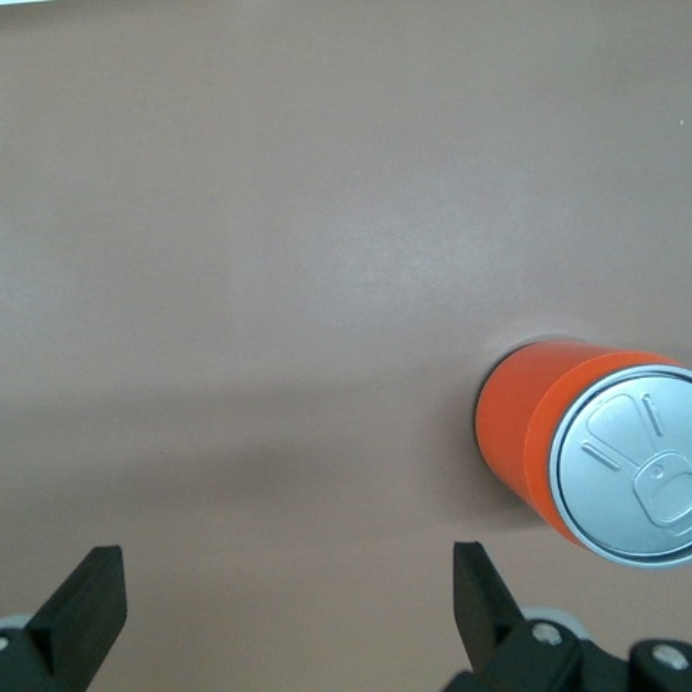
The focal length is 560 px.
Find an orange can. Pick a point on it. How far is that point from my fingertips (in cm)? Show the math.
Where the fingertips would meet: pixel (289, 551), depth ~ 16.4 cm
Orange can: pixel (626, 447), depth ~ 44.1 cm
Ahead = object depth - fingertip depth = 44.1 - 16.4 = 27.7 cm
Right of the fingertips ~ 25.0 cm
Down from the fingertips ~ 2.0 cm
Straight-line distance = sqrt(ahead**2 + right**2 + down**2) = sqrt(27.7**2 + 25.0**2 + 2.0**2) = 37.4 cm
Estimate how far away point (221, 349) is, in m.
0.643
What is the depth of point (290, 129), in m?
0.626
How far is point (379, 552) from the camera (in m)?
0.655
